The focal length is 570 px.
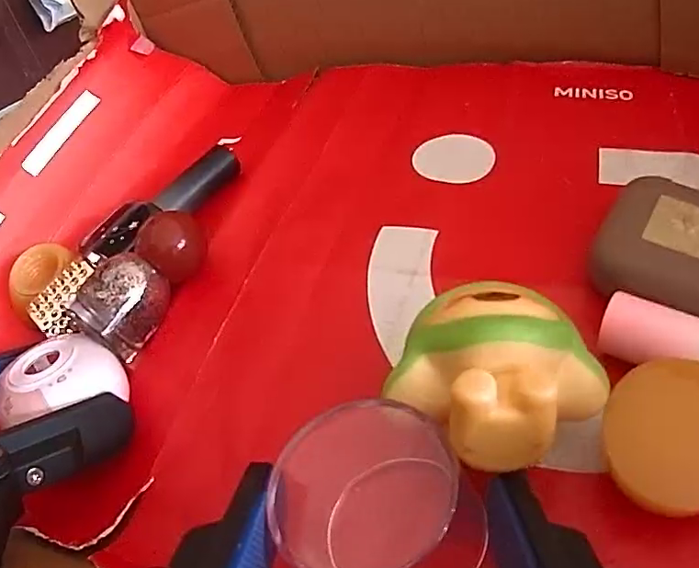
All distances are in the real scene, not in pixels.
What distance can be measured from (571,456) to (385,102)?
0.600 feet

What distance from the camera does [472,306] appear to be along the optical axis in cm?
12.3

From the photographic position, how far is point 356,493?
9.9 centimetres

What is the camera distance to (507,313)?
0.119 m

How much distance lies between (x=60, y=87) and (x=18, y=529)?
22.1cm

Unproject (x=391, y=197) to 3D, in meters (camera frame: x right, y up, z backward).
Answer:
(0.015, 0.032, -0.204)

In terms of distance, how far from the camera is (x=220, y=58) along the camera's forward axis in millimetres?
304

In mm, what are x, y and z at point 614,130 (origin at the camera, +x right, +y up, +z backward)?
(105, 64, -203)

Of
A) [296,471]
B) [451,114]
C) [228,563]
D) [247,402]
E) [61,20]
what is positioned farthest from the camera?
[61,20]

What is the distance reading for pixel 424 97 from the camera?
0.810 ft

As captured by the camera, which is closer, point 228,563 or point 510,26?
point 228,563

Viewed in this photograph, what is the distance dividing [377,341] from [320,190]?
0.257 feet

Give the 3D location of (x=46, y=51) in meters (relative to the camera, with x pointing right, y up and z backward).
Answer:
(-0.613, 0.481, -0.951)

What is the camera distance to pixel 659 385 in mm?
110

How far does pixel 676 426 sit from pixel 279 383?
0.107m

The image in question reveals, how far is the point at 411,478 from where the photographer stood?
97mm

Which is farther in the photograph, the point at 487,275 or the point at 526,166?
the point at 526,166

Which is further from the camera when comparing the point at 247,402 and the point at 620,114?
the point at 620,114

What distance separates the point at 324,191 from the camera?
21.6 centimetres

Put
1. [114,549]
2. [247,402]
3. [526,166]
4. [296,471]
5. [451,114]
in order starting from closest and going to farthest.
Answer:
1. [296,471]
2. [114,549]
3. [247,402]
4. [526,166]
5. [451,114]

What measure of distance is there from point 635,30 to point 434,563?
230 millimetres

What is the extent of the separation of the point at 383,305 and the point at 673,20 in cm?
18.1

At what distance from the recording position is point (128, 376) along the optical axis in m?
0.180
